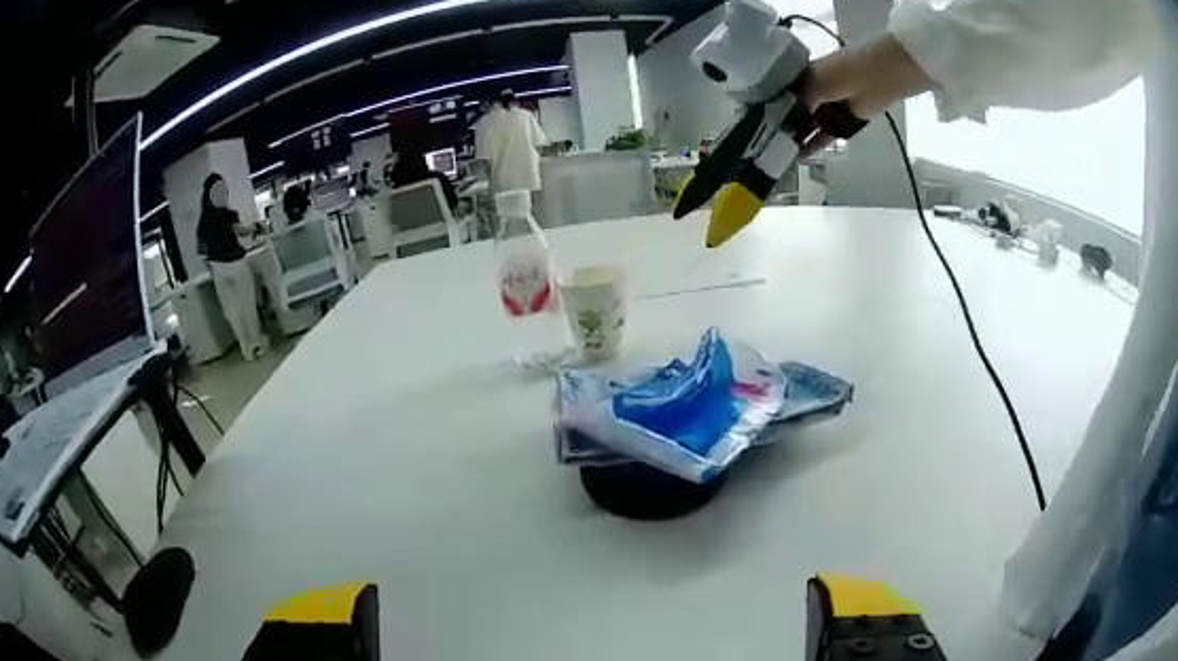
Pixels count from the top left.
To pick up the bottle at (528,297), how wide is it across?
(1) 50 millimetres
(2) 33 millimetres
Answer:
1
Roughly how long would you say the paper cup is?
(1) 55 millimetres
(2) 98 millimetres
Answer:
2
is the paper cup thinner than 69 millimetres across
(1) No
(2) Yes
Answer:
2
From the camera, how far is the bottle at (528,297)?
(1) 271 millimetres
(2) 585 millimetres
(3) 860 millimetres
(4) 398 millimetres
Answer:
4
